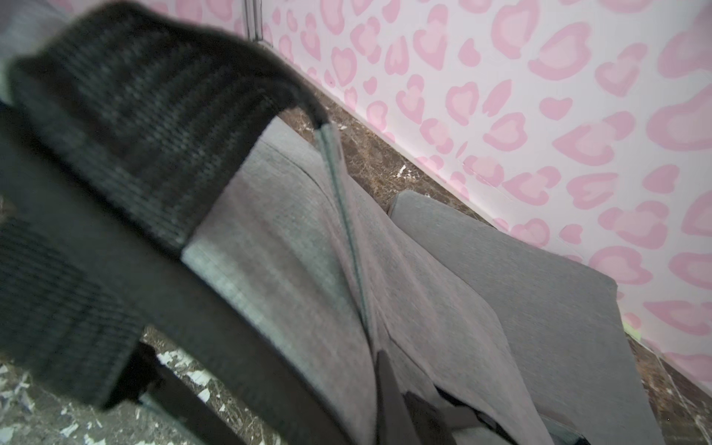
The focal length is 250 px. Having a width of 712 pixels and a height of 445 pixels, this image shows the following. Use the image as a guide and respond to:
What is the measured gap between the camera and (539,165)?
405 mm

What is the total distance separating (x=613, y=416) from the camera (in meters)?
0.302

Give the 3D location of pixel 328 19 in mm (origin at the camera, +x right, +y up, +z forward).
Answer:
(-51, 392, 513)

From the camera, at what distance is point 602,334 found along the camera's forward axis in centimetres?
36.5

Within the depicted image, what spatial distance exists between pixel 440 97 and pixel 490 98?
0.083m

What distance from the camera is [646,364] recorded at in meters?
0.384

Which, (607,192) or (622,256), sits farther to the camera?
(622,256)

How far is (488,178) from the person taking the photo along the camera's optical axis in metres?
0.466

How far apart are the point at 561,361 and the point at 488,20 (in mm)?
447

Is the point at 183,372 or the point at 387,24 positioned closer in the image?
the point at 183,372

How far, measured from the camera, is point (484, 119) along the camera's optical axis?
1.389ft

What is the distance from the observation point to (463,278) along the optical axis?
0.359 metres

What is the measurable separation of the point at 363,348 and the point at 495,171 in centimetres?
47.0

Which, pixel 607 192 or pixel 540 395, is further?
pixel 607 192

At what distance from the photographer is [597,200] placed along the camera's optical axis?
377 millimetres

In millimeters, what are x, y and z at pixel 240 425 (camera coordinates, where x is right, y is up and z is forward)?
(-109, -182, 241)

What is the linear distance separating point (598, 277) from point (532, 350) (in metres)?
0.203

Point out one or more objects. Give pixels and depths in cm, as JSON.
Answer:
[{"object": "black webbing handle", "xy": [134, 127], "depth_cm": 5.0}]
